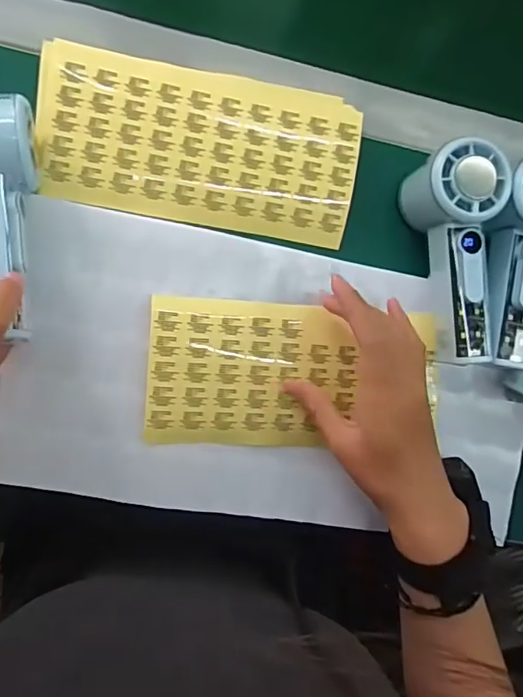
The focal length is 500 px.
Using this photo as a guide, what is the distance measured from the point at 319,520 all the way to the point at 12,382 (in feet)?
0.804

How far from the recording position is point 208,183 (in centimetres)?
35.1

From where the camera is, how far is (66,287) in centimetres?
33.6

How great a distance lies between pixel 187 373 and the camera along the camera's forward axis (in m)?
0.339

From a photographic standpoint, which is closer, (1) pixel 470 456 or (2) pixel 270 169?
(2) pixel 270 169

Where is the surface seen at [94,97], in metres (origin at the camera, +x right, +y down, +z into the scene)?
(-0.117, -0.175, 0.332)

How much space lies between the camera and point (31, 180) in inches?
11.84

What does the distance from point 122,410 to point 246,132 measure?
219mm

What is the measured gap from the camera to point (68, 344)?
1.124 feet

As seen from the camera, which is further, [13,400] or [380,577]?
[380,577]

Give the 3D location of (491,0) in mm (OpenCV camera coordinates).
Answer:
(317, -482, 679)

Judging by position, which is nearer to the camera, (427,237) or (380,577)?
(427,237)

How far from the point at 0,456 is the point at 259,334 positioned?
19.5 cm

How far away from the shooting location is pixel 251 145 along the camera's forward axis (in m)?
0.352

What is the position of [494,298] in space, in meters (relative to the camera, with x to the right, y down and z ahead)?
(0.167, -0.037, 0.364)

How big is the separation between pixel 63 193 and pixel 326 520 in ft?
1.008

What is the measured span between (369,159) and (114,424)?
0.918 ft

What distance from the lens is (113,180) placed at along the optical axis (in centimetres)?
34.1

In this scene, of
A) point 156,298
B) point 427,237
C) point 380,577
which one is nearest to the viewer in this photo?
point 156,298

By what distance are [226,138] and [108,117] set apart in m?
0.084

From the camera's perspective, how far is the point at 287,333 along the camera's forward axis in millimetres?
358

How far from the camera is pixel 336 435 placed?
330 mm

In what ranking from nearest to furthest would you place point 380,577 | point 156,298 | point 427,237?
point 156,298 → point 427,237 → point 380,577
